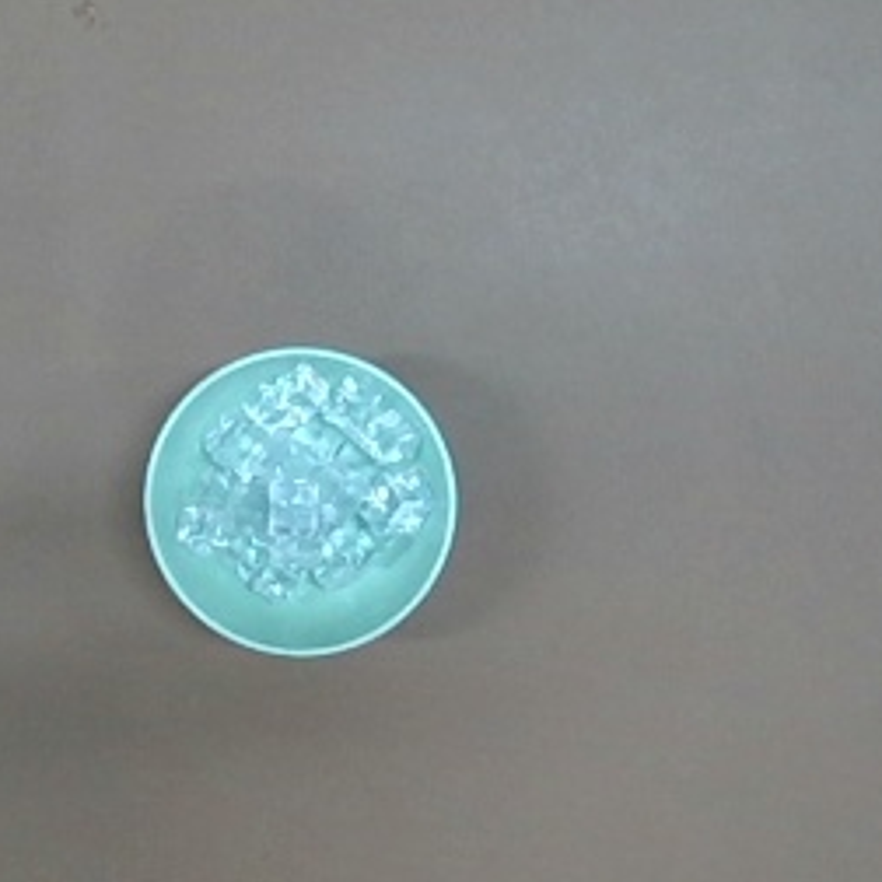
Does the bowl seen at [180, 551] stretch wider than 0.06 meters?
Yep
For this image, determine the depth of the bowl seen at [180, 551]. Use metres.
About 0.601 meters.
